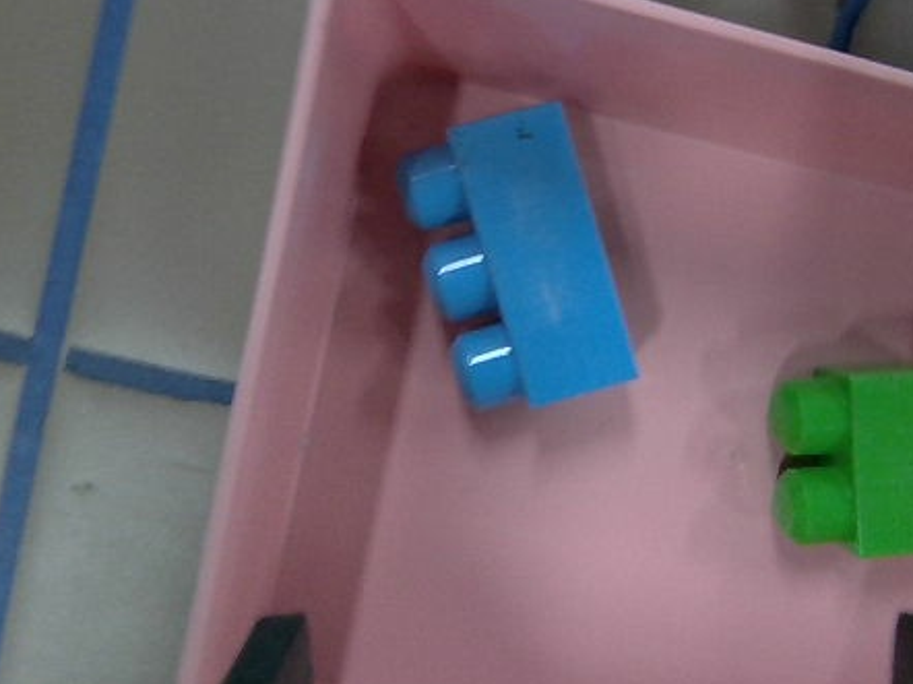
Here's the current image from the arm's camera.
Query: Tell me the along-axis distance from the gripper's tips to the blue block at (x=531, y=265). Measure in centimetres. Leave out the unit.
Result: 16.0
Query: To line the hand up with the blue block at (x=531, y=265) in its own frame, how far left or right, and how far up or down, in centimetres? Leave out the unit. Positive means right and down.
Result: -1.3, -4.7
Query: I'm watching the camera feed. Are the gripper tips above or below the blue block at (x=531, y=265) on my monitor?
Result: below
